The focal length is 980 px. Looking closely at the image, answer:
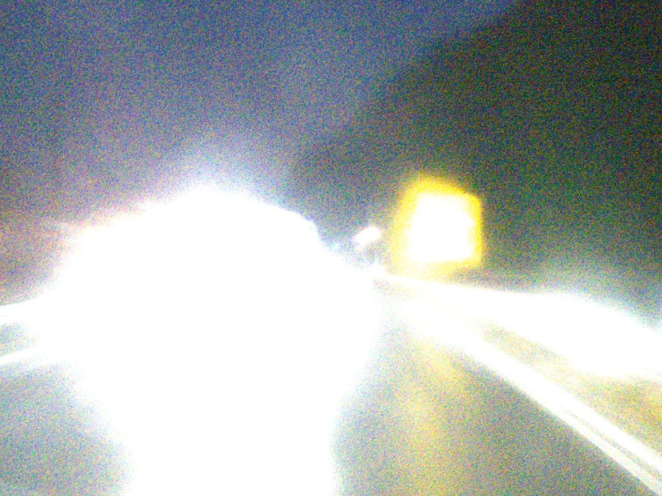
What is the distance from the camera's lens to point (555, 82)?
1195 inches

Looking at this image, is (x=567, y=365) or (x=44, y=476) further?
(x=567, y=365)

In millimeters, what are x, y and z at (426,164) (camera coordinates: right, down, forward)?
(4364, -3628, 44690)

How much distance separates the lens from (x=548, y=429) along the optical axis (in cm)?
912

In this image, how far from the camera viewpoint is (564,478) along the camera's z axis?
277 inches

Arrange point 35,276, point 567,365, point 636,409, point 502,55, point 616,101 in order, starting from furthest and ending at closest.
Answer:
point 502,55, point 35,276, point 616,101, point 567,365, point 636,409

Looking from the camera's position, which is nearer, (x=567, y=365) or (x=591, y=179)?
(x=567, y=365)

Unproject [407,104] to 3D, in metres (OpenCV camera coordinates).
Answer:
(3.47, -6.17, 44.45)

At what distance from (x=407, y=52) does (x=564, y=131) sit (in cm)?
1715

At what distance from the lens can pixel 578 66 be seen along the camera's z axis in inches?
1079

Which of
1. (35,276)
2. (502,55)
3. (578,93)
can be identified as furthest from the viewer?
(502,55)

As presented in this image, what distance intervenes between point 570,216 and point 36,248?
1964cm

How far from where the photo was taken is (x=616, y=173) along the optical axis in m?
29.4

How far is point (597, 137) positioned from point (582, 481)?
74.4 ft

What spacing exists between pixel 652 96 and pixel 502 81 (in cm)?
2010

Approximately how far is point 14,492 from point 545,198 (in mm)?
30312

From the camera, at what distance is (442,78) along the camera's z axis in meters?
44.3

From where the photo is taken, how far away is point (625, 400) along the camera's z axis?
9517mm

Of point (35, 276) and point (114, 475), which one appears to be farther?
point (35, 276)

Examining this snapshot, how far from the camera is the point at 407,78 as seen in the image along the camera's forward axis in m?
44.4

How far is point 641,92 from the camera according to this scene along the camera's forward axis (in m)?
22.6

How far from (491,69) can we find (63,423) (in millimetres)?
36800

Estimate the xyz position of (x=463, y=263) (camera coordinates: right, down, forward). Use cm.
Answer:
(608, 67, 4469)
